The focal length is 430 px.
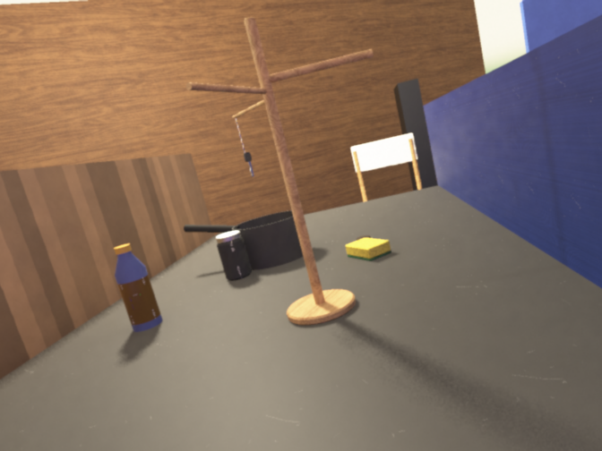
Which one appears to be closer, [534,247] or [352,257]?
[534,247]

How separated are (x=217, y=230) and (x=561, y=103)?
93.8 centimetres

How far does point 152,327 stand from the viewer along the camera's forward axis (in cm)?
90.1

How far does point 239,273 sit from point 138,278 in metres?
0.272

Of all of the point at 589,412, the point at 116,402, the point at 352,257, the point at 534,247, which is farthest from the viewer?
the point at 352,257

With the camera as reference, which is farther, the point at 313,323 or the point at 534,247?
the point at 534,247

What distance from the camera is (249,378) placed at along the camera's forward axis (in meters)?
0.582

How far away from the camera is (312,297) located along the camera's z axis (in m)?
0.792

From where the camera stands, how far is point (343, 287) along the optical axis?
0.843m

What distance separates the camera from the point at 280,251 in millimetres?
1137

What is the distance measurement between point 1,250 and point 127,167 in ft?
1.883

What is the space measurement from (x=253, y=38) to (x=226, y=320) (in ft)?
1.651

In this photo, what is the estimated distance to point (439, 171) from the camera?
5.653 ft

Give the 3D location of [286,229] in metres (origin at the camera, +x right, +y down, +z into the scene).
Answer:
(-0.039, 0.011, 1.137)

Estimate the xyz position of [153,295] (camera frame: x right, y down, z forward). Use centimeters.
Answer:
(-30.6, 14.7, 91.4)

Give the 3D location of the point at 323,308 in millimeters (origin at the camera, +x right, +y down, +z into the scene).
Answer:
(39, 141, 724)

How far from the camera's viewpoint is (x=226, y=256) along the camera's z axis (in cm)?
109.0

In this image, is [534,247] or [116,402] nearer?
[116,402]

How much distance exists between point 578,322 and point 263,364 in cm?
41.4

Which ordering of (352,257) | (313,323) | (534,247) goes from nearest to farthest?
(313,323) < (534,247) < (352,257)

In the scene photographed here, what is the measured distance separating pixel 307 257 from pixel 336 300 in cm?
9.3

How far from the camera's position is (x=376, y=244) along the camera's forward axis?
0.980 m

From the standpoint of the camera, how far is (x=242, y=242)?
3.629ft
